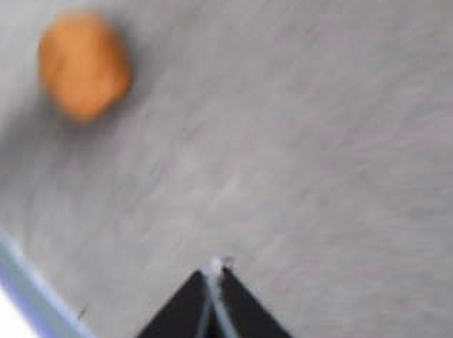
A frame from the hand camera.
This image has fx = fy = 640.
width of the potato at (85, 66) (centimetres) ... 7.3
